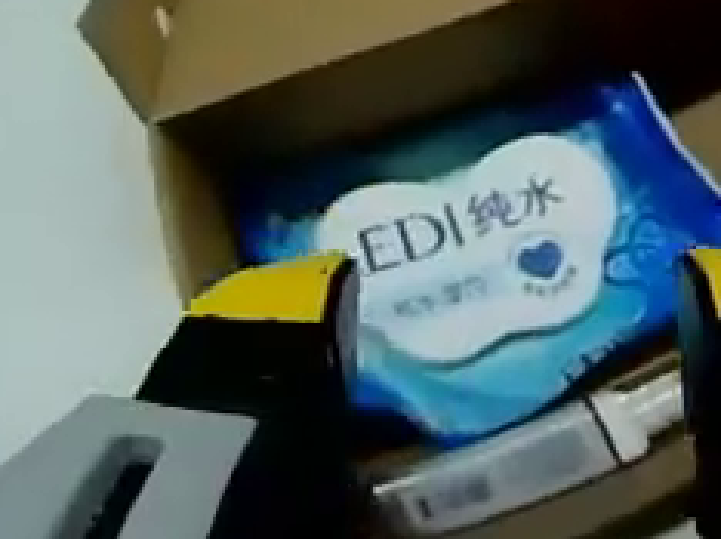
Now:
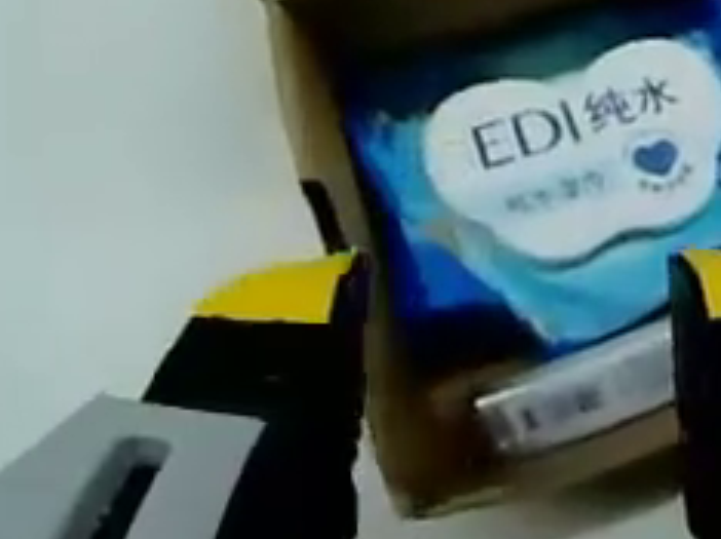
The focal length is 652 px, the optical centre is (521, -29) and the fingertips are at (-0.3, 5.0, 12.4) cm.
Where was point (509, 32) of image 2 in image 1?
[399, 131]
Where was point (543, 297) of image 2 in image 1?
[435, 394]
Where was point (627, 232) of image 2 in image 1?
[513, 333]
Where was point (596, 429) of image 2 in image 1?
[487, 516]
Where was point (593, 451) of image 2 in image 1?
[487, 536]
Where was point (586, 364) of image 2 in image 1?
[478, 456]
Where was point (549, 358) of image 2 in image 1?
[443, 450]
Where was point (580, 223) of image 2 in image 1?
[465, 326]
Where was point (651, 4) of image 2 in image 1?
[544, 97]
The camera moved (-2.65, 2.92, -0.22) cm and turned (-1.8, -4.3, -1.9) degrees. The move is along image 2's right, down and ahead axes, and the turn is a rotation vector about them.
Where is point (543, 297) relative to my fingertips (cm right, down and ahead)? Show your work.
Same point in image 1: (435, 394)
Lens distortion: too large to triangulate
Estimated depth: about 18.8 cm
Right of the camera: about 0.7 cm
Down from the camera: about 10.3 cm
From the fingertips = (right, down, depth) - fingertips = (0.7, 10.3, 18.8) - (-0.3, 5.0, 12.4) = (1.0, 5.3, 6.4) cm
If I closed now, would that point be between the fingertips? no
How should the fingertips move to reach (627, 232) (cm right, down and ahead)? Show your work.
Same point in image 1: (513, 333)
Lens distortion: too large to triangulate
Estimated depth: about 19.9 cm
Right of the camera: about 3.4 cm
Down from the camera: about 8.5 cm
From the fingertips = (right, down, depth) - fingertips = (3.4, 8.5, 19.9) - (-0.3, 5.0, 12.4) = (3.7, 3.5, 7.5) cm
If I closed now, would that point be between the fingertips? no
